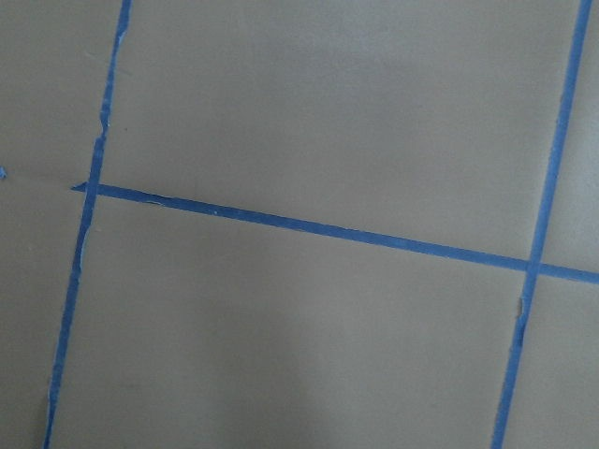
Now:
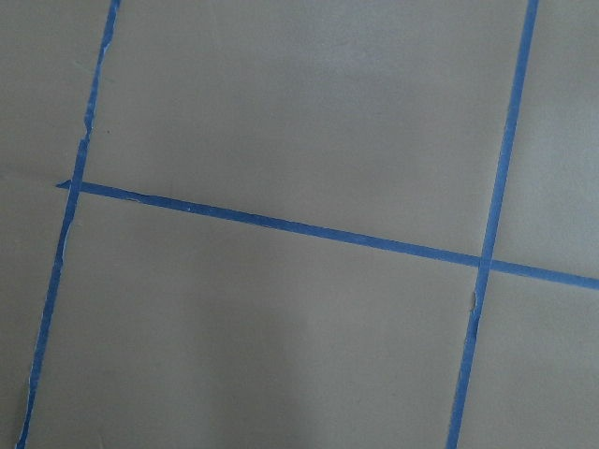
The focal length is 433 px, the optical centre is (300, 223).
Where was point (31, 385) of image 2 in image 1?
[52, 400]
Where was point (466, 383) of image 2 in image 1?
[511, 393]
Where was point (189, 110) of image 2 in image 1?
[213, 105]
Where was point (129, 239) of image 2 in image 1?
[152, 245]
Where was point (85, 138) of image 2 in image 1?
[101, 137]
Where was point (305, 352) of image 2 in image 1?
[341, 363]
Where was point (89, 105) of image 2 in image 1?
[104, 100]
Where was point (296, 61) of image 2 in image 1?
[329, 49]
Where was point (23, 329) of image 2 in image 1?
[42, 341]
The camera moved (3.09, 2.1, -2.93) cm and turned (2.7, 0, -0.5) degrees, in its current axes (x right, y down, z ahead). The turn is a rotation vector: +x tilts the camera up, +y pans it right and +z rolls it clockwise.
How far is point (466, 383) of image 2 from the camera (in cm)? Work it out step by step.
Same point in image 1: (511, 393)
Lens distortion: small
Corrected for the turn = (511, 393) rotated by (-2.7, 0, 0.5) degrees = (514, 419)
Disparity in x = 514 - 466 = 48 px
Pixels from centre = 514 - 300 = 214 px
Depth = (focal length * move right - pixels from centre * move ahead) / disparity = (433 * 3.09 - 214 * (-2.93)) / 48 = (1337.97 - (-627.02)) / 48 = 1964.99 / 48 = 40.9 cm
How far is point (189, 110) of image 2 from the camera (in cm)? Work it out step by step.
Same point in image 1: (213, 105)
Lens distortion: small
Corrected for the turn = (213, 105) rotated by (-2.7, 0, 0.5) degrees = (215, 126)
Disparity in x = 215 - 189 = 26 px
Pixels from centre = 215 - 300 = -85 px
Depth = (focal length * move right - pixels from centre * move ahead) / disparity = (433 * 3.09 - (-85) * (-2.93)) / 26 = (1337.97 - 249.05) / 26 = 1088.92 / 26 = 41.9 cm
